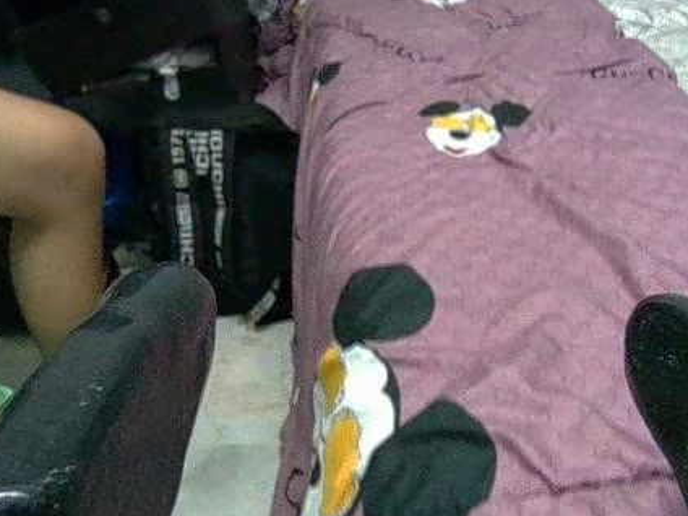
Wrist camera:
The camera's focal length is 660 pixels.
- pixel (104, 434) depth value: 63 mm.
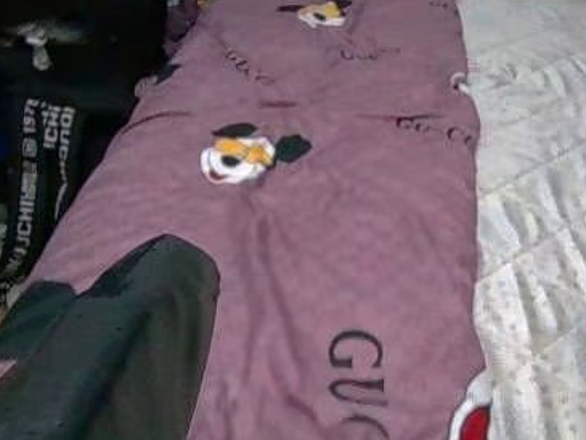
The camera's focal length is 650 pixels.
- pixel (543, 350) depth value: 532 mm.
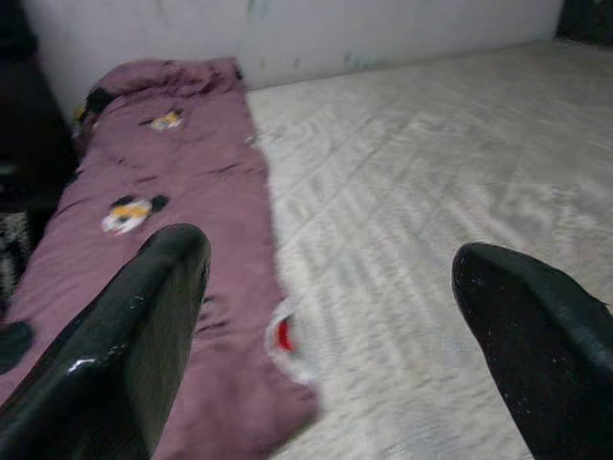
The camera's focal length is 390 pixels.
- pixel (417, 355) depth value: 467 mm.
